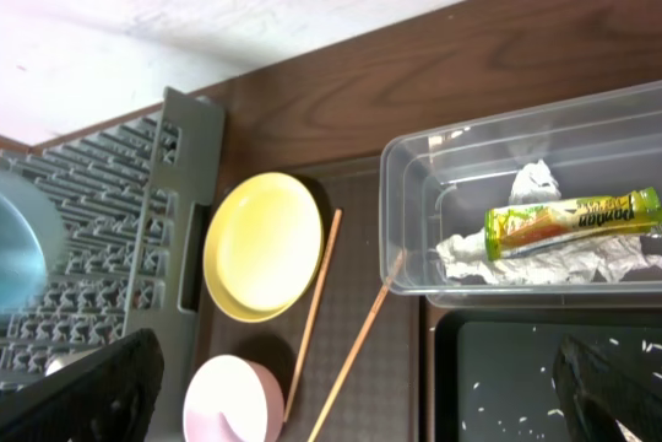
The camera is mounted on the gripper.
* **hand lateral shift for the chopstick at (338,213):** 1.9cm to the left
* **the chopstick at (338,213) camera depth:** 46.9cm
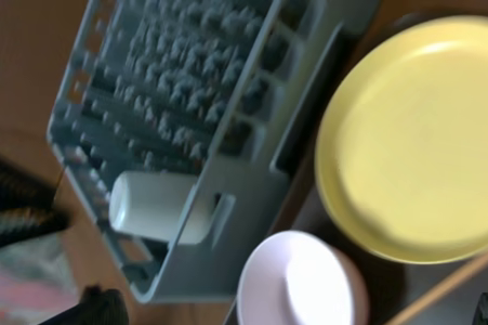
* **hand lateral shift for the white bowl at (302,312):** 0.5cm to the right
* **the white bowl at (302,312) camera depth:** 32.8cm
